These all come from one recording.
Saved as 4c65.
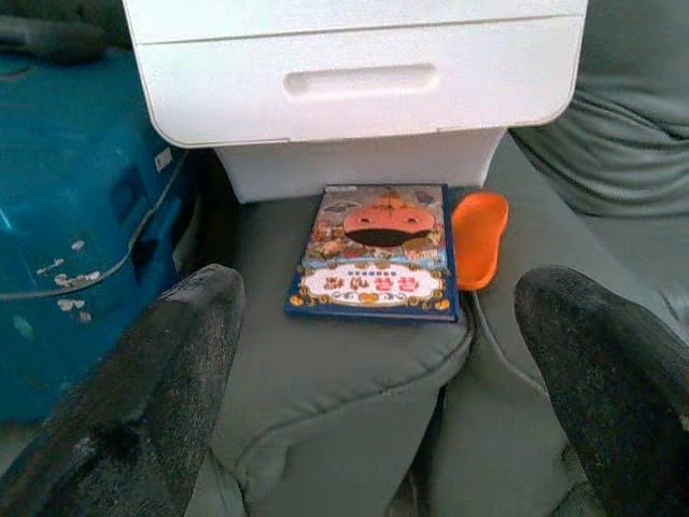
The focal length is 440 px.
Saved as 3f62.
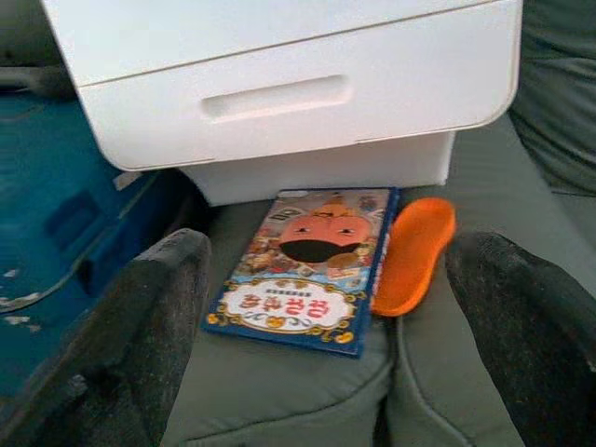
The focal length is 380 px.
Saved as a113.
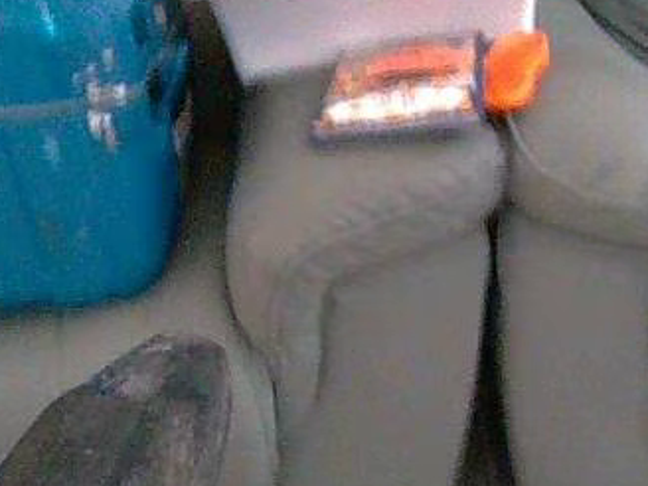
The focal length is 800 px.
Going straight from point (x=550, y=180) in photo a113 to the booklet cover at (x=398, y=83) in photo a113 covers 0.158 m.
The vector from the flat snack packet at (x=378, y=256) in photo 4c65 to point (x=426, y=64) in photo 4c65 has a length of 0.165 m.
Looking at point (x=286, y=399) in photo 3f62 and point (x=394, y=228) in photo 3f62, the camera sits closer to point (x=286, y=399) in photo 3f62.
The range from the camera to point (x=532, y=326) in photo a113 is 0.702 m.
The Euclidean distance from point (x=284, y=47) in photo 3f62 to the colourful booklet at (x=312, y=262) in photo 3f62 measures 0.178 m.
